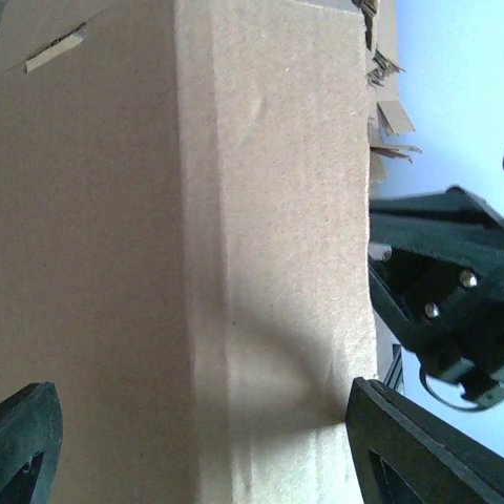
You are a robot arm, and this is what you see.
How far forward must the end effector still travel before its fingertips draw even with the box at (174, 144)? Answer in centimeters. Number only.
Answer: 0.7
